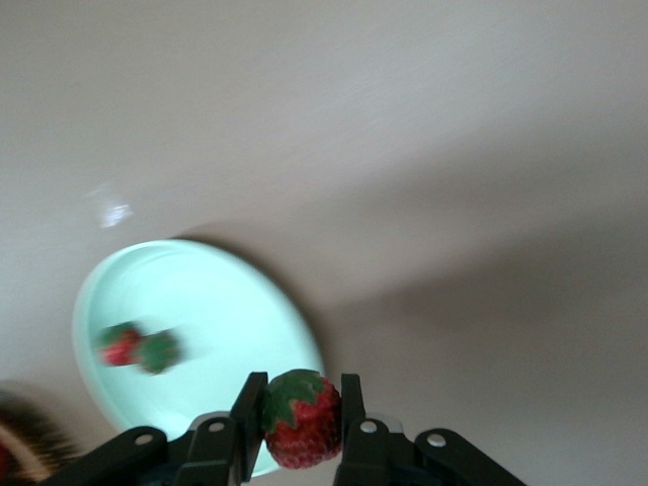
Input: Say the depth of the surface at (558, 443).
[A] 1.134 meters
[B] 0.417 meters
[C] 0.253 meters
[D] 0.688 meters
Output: C
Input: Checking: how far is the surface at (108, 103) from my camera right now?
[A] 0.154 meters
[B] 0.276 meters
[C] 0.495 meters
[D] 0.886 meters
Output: B
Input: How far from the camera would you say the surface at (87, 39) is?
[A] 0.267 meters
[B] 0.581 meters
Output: A
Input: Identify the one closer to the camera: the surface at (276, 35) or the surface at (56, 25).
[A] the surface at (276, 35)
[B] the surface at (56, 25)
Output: A
